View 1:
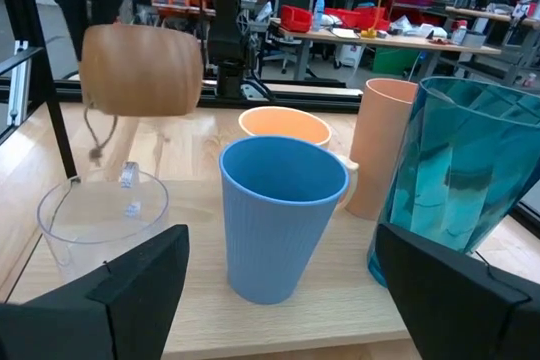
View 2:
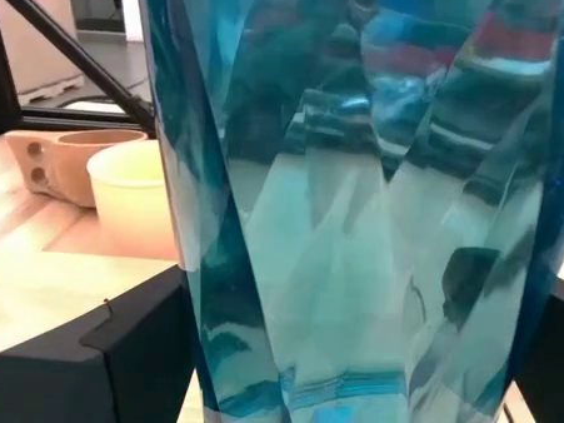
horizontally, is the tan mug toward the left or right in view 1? left
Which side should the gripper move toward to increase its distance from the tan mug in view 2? right
